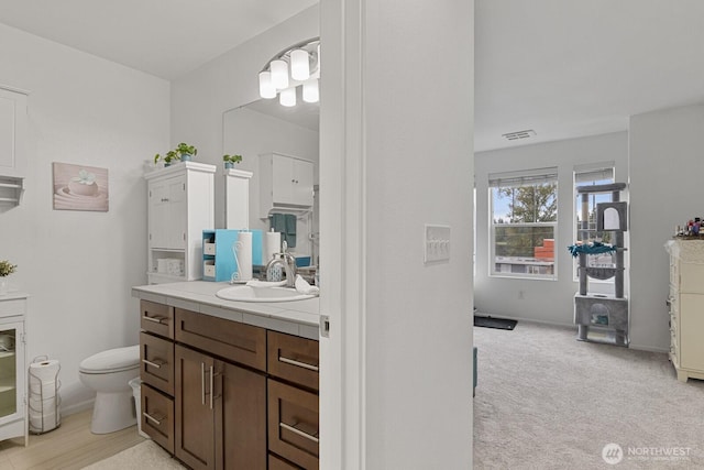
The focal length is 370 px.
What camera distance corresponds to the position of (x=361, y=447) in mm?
897

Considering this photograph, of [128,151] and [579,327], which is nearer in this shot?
[128,151]

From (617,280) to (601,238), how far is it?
56 cm

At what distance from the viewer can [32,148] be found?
8.42 feet

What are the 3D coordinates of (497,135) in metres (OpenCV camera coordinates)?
(1.86, -1.27, 4.79)

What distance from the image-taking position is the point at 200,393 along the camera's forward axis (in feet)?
5.54

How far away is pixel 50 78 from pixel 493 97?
3547 mm

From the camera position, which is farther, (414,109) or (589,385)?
(589,385)

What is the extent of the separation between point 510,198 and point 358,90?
16.9ft

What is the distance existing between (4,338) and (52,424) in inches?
26.0

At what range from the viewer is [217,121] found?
9.55 ft

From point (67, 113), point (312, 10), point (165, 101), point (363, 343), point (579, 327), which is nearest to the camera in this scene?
point (363, 343)

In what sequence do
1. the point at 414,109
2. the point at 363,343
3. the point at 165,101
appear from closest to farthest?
the point at 363,343, the point at 414,109, the point at 165,101

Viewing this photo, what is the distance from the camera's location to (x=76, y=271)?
109 inches

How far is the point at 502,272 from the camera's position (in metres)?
5.57

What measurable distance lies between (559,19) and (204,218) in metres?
2.63

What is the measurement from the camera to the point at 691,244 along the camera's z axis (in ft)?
9.96

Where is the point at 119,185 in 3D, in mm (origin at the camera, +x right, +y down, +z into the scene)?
(-1871, -398, 3014)

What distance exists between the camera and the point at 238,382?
59.4 inches

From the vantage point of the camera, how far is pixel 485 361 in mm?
3604

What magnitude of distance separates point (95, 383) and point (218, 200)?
140 centimetres

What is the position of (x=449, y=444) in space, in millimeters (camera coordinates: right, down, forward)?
(344, 739, 1324)

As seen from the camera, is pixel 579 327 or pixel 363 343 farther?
pixel 579 327
